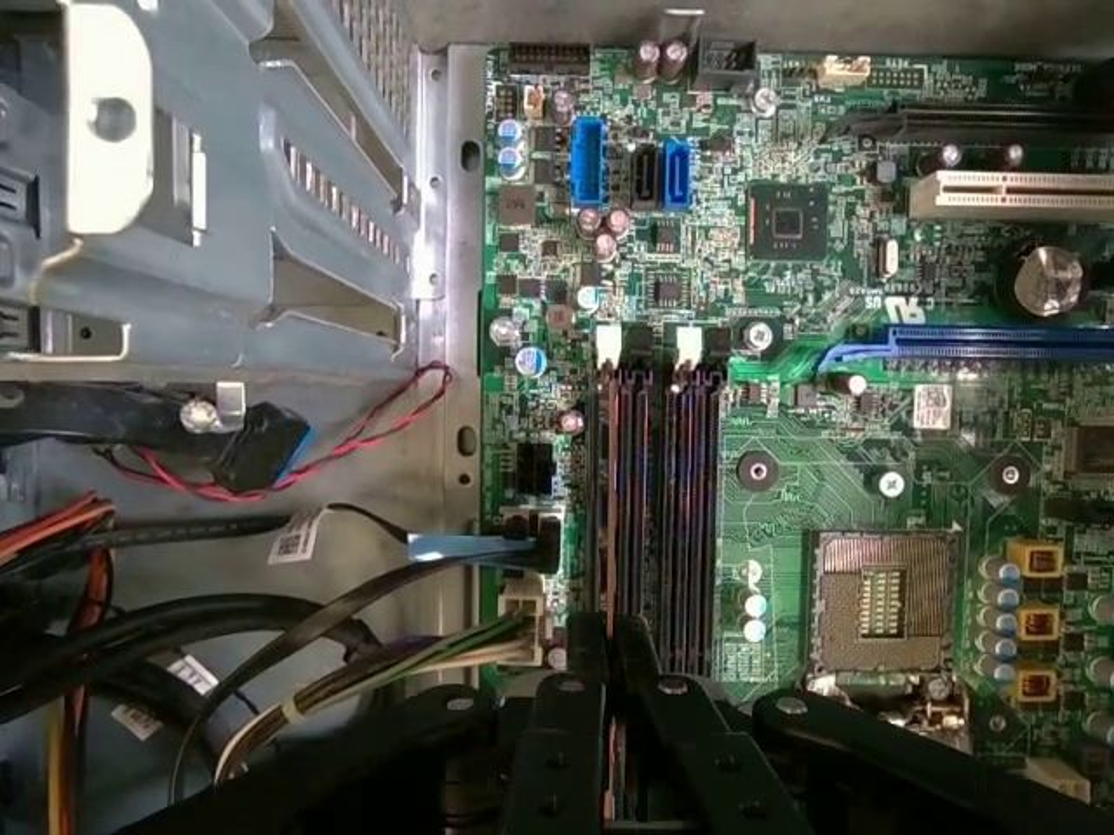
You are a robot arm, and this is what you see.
compared to the CPU socket @ (883, 601), the ram @ (604, 487) is more to the left in this shot.
The direction the metal drive cage @ (209, 173) must move sideways to be horizontally centred in the image is right.
Along the image's vertical axis, the metal drive cage @ (209, 173) is displaced from the CPU socket @ (883, 601) in this direction: up.
